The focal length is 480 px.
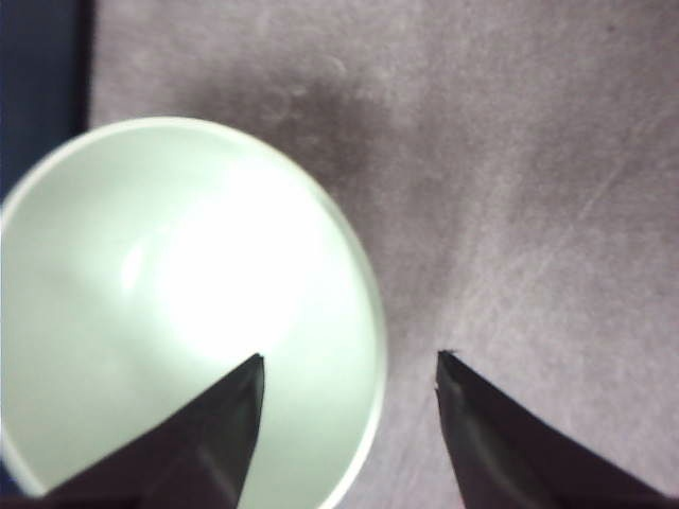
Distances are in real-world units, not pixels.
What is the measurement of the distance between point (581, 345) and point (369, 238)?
0.281ft

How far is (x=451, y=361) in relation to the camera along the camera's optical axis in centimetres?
11.8

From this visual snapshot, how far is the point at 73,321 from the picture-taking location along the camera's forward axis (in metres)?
0.182

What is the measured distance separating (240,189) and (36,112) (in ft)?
0.336

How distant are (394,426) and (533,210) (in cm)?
9.8

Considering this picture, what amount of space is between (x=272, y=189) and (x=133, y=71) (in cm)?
8.6

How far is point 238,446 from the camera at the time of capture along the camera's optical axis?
101 mm

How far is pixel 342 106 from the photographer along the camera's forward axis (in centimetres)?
18.2

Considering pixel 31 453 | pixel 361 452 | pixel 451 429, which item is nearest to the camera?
pixel 451 429

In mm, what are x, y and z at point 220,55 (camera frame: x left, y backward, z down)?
(50, -189, -78)

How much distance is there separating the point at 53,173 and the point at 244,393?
3.80 inches

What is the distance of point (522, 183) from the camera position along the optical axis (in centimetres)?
17.3

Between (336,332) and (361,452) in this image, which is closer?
(361,452)

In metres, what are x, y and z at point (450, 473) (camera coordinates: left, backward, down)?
(-0.039, -0.185, 0.085)

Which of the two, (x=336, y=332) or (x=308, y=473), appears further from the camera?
(x=336, y=332)

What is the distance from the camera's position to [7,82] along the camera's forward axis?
20.3 centimetres

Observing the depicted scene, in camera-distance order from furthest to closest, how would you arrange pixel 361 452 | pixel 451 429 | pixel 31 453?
pixel 31 453, pixel 361 452, pixel 451 429

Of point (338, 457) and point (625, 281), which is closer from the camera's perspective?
point (338, 457)

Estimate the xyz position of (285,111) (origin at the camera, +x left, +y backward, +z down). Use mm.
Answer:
(24, -186, -55)

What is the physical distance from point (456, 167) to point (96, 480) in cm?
14.6

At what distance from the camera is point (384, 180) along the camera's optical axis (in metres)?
0.181

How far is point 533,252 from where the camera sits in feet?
0.570

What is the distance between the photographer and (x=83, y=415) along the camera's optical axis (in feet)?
0.584
